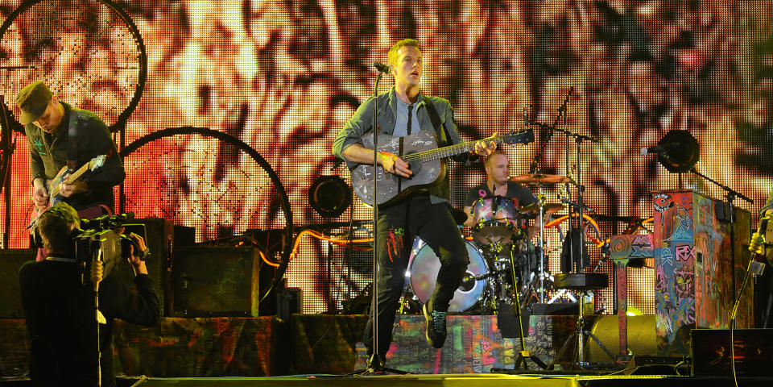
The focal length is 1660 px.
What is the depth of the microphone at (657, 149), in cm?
1262.5
